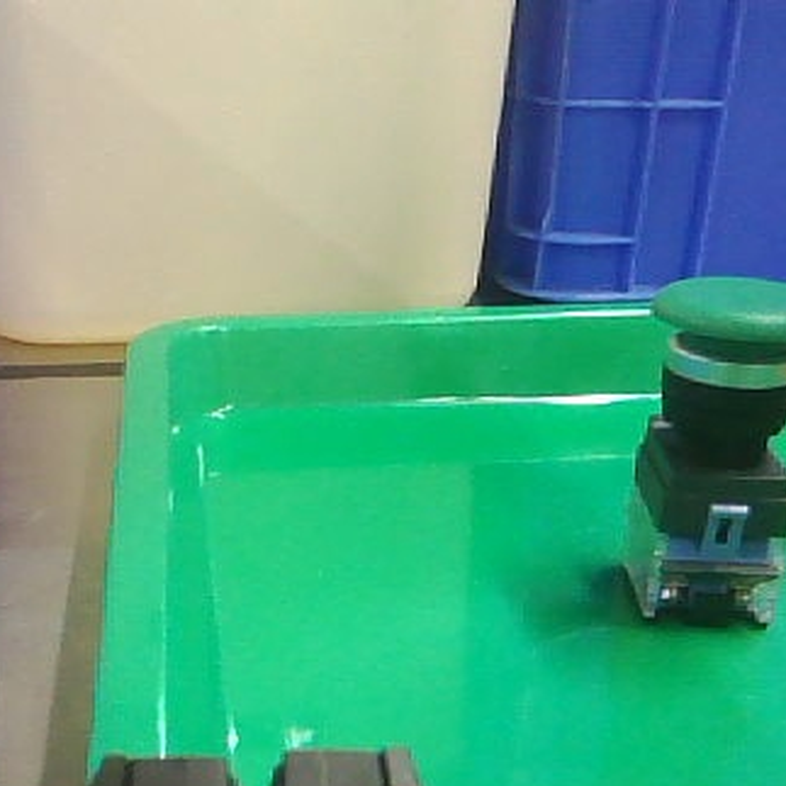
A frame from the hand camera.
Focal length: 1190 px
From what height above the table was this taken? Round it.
0.15 metres
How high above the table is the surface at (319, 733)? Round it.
0.00 metres
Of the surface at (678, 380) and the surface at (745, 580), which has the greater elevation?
the surface at (678, 380)
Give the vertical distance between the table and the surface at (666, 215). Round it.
0.04 metres
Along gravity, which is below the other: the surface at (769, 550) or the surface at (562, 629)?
the surface at (562, 629)
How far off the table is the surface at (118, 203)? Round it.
0.06 metres
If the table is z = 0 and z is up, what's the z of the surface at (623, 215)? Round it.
0.04 metres
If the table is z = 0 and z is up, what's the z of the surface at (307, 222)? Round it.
0.05 metres
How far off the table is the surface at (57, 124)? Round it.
0.09 metres
